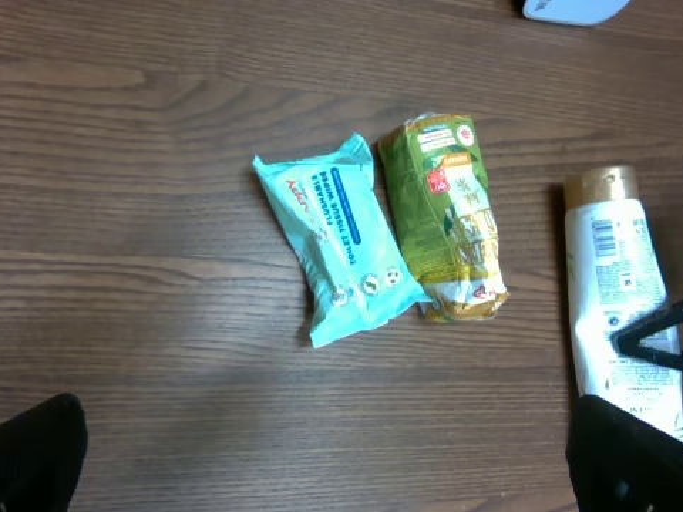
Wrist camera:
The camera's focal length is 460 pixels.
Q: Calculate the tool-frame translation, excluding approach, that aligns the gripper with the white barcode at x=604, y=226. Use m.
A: The gripper should go 0.202 m to the right and 0.051 m down.
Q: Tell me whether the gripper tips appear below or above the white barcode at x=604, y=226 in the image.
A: The gripper tips appear below the white barcode at x=604, y=226 in the image.
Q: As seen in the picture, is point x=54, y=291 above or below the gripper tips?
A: Point x=54, y=291 appears above the gripper tips in the picture.
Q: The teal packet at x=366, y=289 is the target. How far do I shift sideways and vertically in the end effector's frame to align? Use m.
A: Aligning the claw with the teal packet at x=366, y=289 in the gripper's frame takes 0.030 m to the right and 0.071 m down.
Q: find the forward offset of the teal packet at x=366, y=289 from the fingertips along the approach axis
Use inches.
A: Looks like 7.0 in.
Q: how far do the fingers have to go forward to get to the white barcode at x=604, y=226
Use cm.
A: 23.1 cm more.
